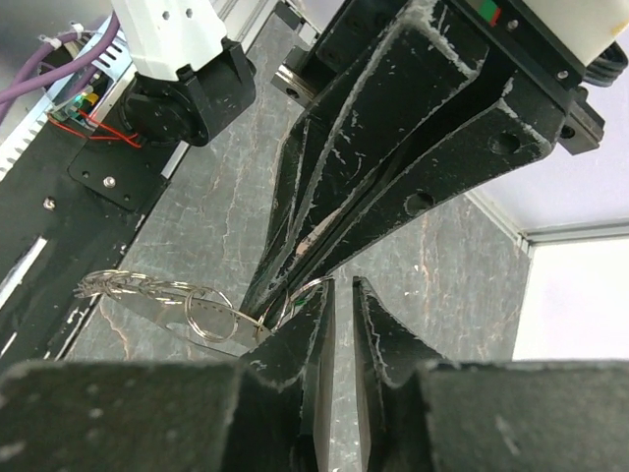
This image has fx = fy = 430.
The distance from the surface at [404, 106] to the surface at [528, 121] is 3 cm.
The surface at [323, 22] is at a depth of 62 cm.
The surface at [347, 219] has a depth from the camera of 14 cm.
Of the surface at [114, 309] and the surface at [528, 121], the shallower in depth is the surface at [528, 121].
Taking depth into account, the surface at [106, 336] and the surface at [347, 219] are 36 cm apart.
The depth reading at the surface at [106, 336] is 42 cm.
